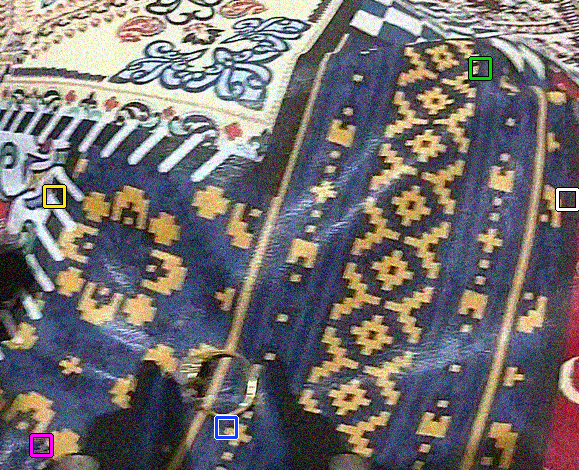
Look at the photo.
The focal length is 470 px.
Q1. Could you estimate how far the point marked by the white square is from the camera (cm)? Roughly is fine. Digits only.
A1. 12

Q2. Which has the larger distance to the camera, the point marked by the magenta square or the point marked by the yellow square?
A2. point marked by the yellow square

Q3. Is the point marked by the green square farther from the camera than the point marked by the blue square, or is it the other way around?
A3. point marked by the green square

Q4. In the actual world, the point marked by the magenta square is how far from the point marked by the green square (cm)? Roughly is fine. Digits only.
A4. 17

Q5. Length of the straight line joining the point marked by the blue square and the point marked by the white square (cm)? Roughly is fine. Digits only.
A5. 12

